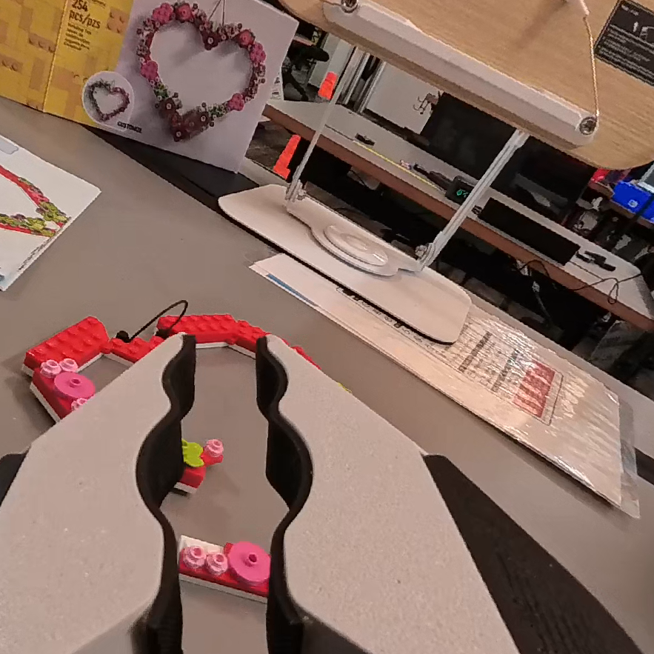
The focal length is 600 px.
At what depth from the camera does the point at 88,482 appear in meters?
0.08

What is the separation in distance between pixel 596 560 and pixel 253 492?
0.647 ft

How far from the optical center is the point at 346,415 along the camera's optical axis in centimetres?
10.6

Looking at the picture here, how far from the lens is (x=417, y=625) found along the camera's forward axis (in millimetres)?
68

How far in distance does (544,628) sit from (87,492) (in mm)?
62

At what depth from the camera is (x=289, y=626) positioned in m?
0.07

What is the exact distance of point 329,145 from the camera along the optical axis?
5.652 feet

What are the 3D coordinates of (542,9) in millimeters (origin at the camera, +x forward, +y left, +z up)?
(483, -142, 217)

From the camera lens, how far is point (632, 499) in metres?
0.41

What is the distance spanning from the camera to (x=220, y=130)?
0.57m

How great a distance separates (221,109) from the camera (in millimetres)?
564

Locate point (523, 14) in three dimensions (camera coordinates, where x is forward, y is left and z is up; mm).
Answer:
(481, -128, 215)
